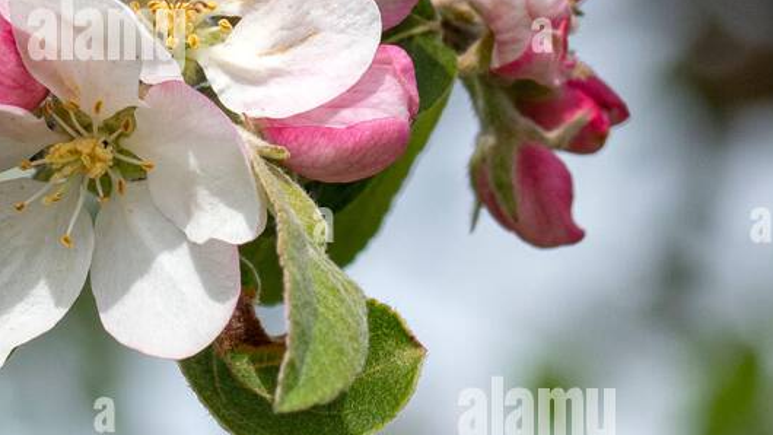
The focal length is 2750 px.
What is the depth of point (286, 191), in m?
0.313
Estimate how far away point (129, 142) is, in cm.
32.0
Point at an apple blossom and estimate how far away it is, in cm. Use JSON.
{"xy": [57, 200], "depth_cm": 33.0}
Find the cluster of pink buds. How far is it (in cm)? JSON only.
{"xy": [535, 47], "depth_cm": 34.0}
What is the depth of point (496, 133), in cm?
35.2
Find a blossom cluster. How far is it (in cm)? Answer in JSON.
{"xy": [127, 37], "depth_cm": 30.3}
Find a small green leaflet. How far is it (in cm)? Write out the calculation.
Pixel: (320, 425)
Opposite edges: (203, 403), (420, 375)
Size in the image = √((420 − 203)² + (403 − 375)²) = 219 px
Actual size ≈ 2.5 cm
Distance from the camera = focal length × actual size ÷ size in the image = 2750 × 2.5 ÷ 219 = 31.4 cm
